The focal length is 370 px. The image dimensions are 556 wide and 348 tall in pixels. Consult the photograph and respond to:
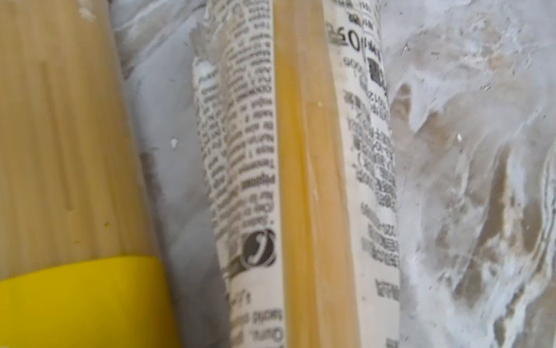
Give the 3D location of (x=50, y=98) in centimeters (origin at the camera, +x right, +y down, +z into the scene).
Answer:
(-6.9, -2.0, 13.1)

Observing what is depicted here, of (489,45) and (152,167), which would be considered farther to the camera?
(489,45)

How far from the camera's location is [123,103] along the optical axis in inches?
5.49

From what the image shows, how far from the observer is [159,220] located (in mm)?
141

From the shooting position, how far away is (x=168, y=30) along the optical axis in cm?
17.3

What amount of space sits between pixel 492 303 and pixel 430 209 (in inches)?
1.62

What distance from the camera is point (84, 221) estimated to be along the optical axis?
0.381ft

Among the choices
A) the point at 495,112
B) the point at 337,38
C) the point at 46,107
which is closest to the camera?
the point at 337,38

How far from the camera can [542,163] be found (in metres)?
0.15

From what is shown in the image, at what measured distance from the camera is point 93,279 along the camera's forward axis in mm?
109

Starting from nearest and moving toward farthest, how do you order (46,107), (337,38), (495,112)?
(337,38) < (46,107) < (495,112)

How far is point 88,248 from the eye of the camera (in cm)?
11.3

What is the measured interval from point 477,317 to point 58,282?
0.14m

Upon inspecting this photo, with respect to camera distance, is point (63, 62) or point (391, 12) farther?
point (391, 12)

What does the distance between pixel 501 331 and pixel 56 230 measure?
5.94 inches

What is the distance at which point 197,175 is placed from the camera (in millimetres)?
148

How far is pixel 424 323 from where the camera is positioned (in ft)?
0.41

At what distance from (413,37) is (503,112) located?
5.1 centimetres

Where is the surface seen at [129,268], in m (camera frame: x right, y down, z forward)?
(-0.043, 0.027, 0.113)

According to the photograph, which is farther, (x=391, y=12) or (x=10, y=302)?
(x=391, y=12)

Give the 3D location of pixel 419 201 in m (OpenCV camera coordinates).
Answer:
(0.057, 0.011, 0.144)

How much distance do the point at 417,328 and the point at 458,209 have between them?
0.157ft
